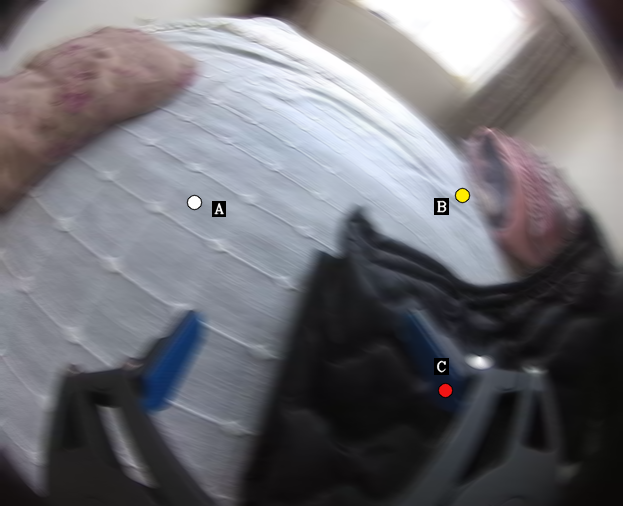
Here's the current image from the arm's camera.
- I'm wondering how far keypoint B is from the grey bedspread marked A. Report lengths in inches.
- 35.6 inches
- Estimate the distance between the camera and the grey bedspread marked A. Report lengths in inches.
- 8.5 inches
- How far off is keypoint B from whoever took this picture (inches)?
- 29.5 inches
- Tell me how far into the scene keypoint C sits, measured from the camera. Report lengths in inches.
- 2.3 inches
